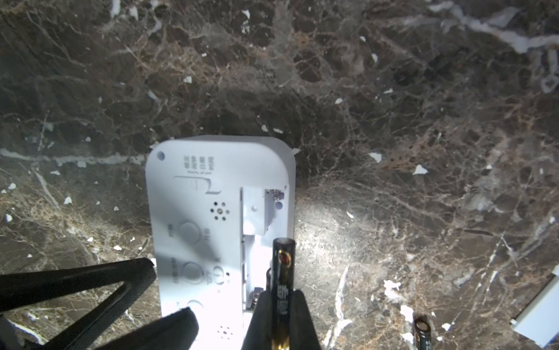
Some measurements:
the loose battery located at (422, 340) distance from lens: 0.146 metres.
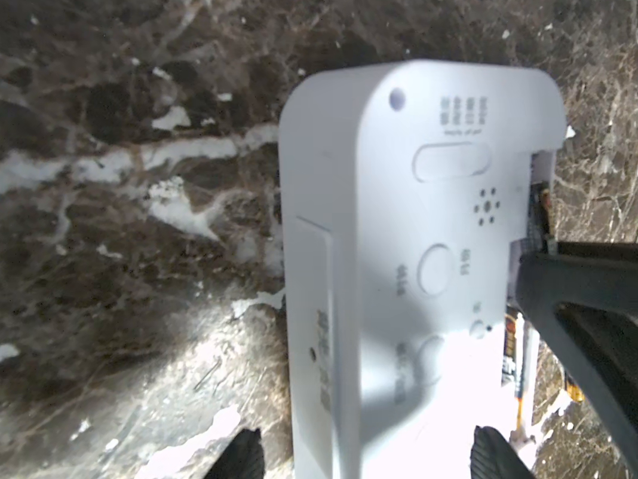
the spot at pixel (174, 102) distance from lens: 0.106 metres.
